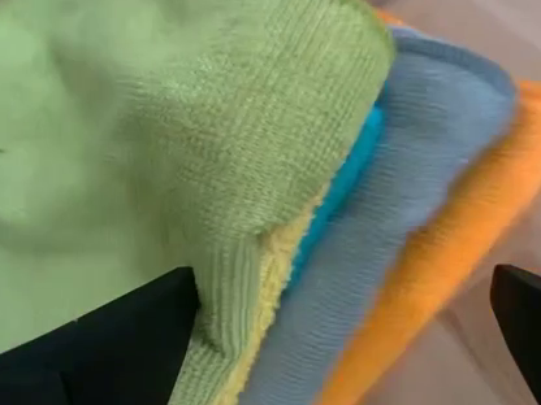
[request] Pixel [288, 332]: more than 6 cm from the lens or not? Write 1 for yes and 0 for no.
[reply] 1
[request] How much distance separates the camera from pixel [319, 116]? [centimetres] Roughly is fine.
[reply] Approx. 10 cm.
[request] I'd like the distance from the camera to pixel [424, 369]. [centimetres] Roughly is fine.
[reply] Approx. 13 cm.
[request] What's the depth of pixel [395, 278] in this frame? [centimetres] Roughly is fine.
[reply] Approx. 13 cm.
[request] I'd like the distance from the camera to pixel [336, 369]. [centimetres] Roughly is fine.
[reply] Approx. 13 cm.
